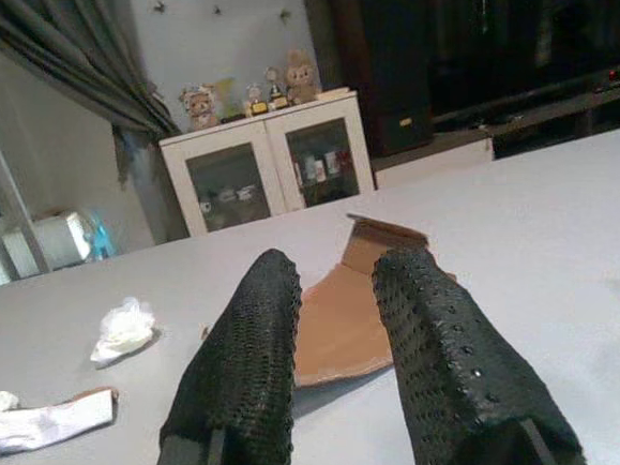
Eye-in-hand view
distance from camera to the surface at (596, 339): 28.1 cm
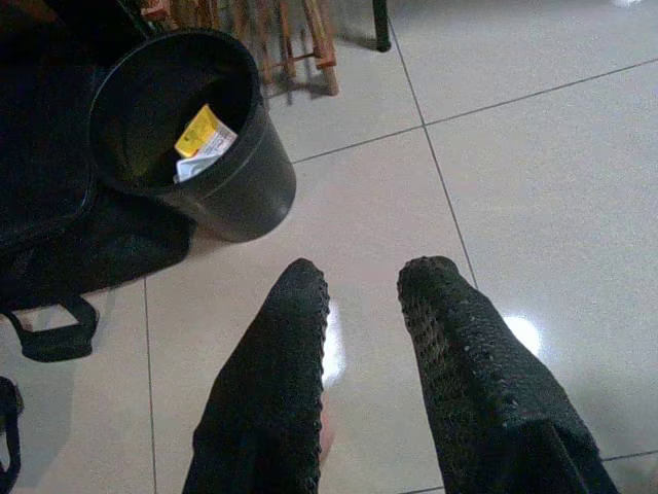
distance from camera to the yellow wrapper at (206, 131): 67.4 cm
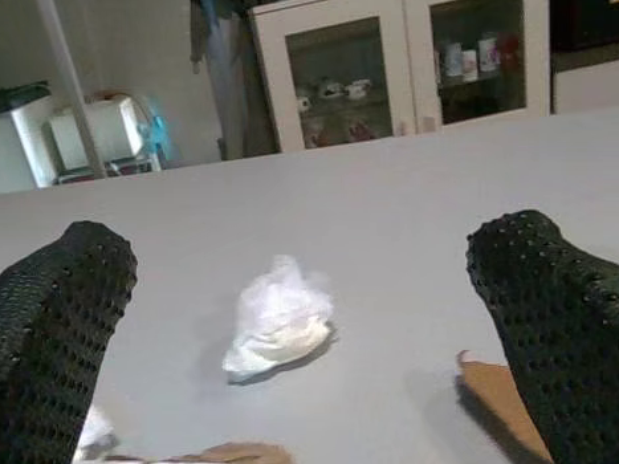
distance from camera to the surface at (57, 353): 7.2 cm
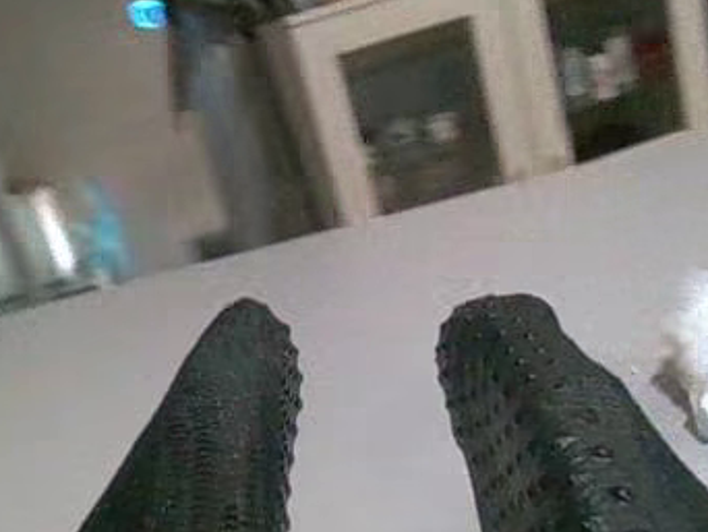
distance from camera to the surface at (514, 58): 126.8 cm
